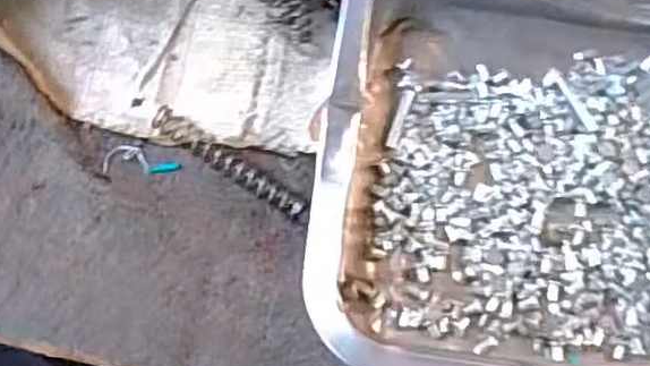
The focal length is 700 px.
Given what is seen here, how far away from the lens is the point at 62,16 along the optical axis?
32.3cm

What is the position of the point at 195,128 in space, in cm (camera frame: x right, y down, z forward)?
(-5.8, -2.4, 30.6)

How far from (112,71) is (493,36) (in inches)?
6.94

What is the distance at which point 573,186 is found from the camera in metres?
0.33

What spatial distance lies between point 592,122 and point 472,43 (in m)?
0.06

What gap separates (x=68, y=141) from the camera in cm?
29.9

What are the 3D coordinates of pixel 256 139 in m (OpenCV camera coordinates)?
(-0.031, -0.019, 0.313)

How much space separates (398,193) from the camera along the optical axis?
0.31 m

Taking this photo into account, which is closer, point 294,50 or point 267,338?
point 267,338

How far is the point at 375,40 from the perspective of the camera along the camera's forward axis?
0.32m

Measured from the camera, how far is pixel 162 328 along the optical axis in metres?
0.28

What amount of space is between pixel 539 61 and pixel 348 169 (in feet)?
0.37

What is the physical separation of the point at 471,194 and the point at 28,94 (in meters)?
0.20

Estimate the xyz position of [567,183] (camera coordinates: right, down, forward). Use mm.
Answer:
(105, 0, 325)

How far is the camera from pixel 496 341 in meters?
0.30

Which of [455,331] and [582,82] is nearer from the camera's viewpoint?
[455,331]

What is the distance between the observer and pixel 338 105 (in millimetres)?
290

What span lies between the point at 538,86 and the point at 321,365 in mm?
158

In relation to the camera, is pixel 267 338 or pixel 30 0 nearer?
pixel 267 338

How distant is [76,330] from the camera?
0.28 metres

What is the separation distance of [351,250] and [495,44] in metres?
0.12
